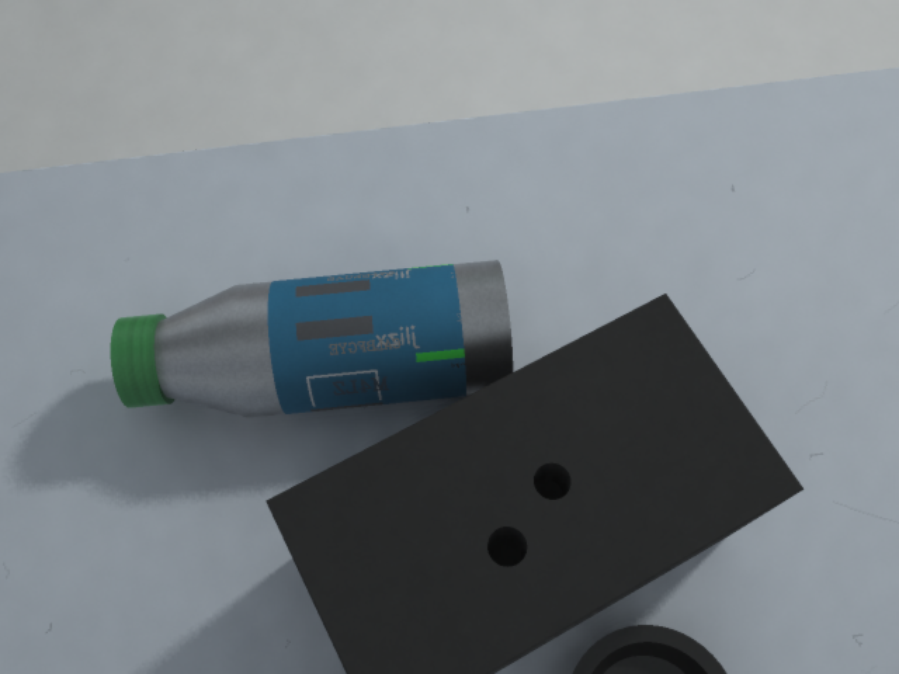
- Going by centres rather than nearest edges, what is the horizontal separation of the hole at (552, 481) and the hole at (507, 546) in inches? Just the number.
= 0.8
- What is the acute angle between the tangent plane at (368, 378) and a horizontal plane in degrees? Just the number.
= 57
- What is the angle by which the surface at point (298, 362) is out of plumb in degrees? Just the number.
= 53
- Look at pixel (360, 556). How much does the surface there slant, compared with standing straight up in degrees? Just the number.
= 90
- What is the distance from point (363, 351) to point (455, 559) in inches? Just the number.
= 3.1
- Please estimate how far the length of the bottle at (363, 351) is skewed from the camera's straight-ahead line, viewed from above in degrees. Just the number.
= 85
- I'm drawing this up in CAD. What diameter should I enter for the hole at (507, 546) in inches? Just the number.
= 0.4
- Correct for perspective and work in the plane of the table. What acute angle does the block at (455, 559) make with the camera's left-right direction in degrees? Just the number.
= 29
